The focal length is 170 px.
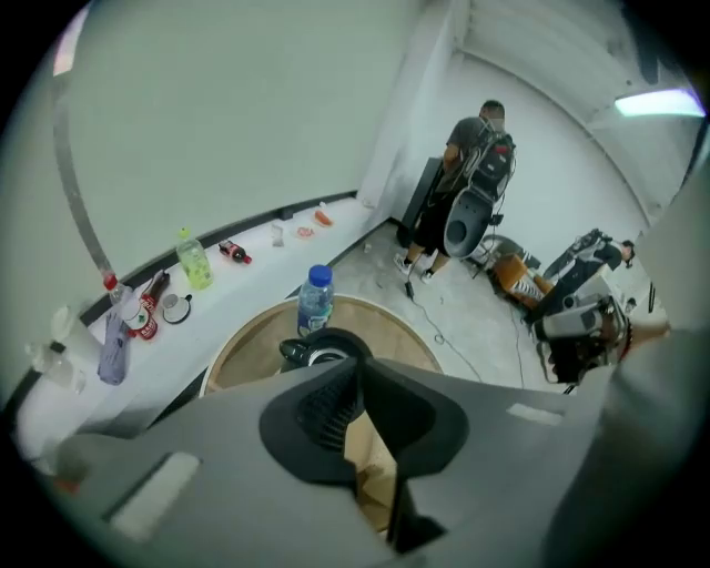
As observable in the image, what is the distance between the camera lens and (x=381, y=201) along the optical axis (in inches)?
63.04

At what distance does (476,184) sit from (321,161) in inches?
37.53

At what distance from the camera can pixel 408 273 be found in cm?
160.7

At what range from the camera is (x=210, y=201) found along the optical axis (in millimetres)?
429

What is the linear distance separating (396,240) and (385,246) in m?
0.33

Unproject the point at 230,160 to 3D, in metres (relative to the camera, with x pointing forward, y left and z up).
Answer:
(0.411, 0.429, 0.408)

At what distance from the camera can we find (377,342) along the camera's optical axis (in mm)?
502

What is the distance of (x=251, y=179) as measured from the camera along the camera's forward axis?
531mm

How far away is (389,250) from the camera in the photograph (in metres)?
1.85

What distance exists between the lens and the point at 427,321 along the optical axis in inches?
48.28

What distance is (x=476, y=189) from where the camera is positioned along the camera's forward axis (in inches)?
33.09

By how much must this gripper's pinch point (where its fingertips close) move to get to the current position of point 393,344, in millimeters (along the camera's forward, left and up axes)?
(392, -105, -146)

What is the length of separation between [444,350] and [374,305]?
86.7 cm

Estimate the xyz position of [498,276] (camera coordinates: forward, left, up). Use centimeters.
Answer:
(211.2, -214.6, 6.5)

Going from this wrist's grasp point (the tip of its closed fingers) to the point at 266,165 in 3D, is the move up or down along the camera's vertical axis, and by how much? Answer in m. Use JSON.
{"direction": "up", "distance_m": 0.525}

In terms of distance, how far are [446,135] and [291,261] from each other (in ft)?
8.39

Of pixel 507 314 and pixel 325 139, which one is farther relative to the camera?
pixel 507 314

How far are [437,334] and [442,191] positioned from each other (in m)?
1.06

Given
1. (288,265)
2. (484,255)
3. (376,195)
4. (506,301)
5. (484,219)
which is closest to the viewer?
(288,265)

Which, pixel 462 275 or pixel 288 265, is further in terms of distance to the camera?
pixel 462 275

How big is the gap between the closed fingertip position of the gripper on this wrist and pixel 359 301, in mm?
429

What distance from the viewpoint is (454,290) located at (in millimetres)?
1681

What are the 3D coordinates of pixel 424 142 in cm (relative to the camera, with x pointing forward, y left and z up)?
(182.5, -91.7, 190.4)

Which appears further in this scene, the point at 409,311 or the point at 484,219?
the point at 409,311

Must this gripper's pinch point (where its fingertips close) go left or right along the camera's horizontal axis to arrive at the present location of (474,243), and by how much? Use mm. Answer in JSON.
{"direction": "right", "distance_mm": 793}

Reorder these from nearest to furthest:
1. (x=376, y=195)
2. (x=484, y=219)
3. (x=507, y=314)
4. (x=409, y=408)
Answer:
(x=409, y=408) < (x=484, y=219) < (x=376, y=195) < (x=507, y=314)

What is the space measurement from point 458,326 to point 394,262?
859mm
